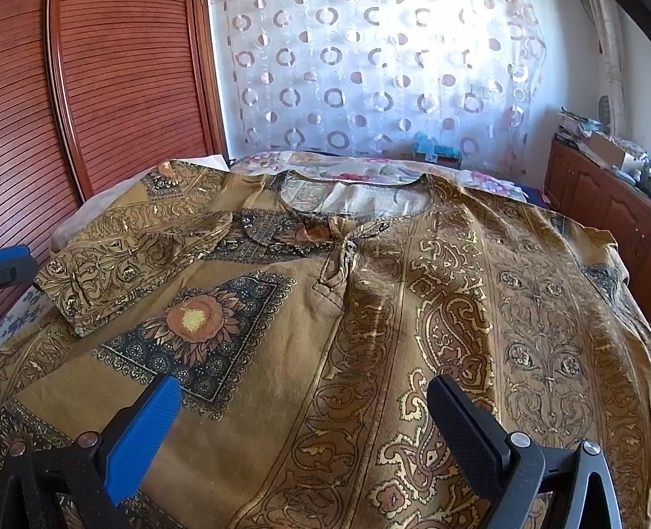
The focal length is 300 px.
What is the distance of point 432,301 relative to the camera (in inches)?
7.40

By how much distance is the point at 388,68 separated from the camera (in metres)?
1.640

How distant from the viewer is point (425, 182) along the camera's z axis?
356mm

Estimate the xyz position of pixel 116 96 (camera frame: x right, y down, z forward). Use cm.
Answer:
(-67.0, -58.7, 69.1)

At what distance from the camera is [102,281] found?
0.207 m

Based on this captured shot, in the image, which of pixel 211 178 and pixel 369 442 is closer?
pixel 369 442

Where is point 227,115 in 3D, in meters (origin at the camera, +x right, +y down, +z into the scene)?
(-0.742, -1.206, 2.061)

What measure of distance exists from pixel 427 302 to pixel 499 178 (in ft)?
6.971

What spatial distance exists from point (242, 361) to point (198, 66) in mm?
1396

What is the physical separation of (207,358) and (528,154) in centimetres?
230.7

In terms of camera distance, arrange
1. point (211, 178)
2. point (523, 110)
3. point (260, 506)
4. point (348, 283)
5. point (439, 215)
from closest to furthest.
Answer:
point (260, 506) → point (348, 283) → point (439, 215) → point (211, 178) → point (523, 110)

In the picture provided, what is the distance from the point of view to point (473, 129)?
1.709m

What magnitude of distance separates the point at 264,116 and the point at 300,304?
2214mm

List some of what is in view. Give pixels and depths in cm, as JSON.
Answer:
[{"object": "patterned shirt", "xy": [354, 301], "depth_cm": 18.9}]

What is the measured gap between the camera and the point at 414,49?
151.2 cm

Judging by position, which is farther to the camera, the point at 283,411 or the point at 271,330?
the point at 271,330

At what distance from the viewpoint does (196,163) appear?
0.375 meters

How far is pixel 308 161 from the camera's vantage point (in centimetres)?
134.1
